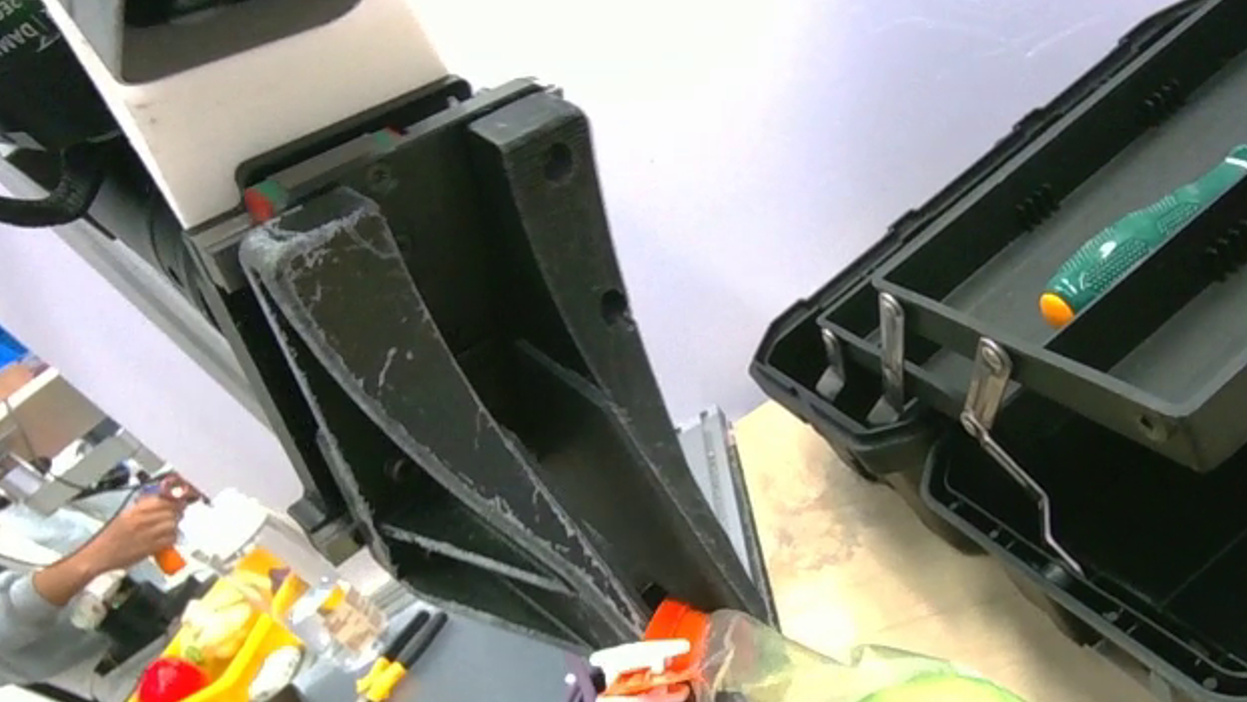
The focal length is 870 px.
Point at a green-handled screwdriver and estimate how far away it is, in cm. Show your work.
Position in the image: (1137, 233)
Endpoints: (1042, 311), (1242, 144)
Size in pixels = √((1242 - 1042)² + (311 - 144)²) = 261 px
Real size ≈ 8.6 cm
Distance = focal length · real size / size in pixels = 870 · 8.6 / 261 = 28.7 cm
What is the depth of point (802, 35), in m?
0.650
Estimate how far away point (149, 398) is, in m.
0.921
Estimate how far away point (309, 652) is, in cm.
93.5
